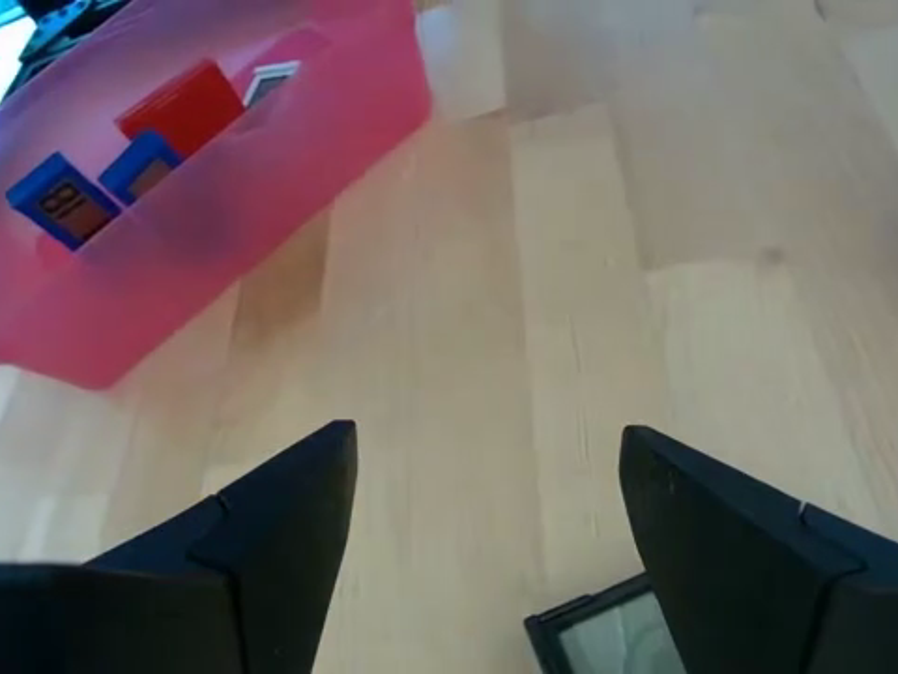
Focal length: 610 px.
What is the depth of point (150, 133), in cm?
28.0
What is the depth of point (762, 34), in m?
0.268
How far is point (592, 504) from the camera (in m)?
0.194
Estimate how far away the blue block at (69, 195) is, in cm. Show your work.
Physical size ≈ 3.3 cm
Opposite edges: (40, 225), (86, 179)
Apparent size = sqrt((86 - 40)^2 + (225 - 179)^2) = 65 px
Depth = focal length * physical size / apparent size = 610 * 3.3 / 65 = 31.0 cm
